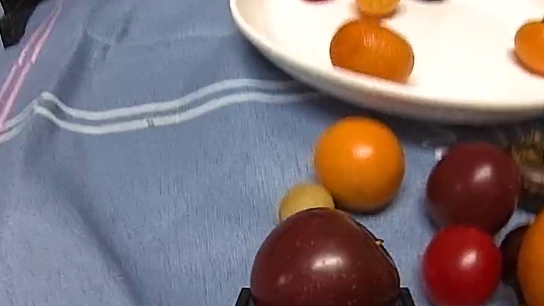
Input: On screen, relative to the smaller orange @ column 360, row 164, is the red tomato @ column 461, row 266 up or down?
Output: Down
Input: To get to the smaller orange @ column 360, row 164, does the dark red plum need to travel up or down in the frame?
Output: Up
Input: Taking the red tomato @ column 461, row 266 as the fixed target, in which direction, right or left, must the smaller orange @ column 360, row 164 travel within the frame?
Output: Right
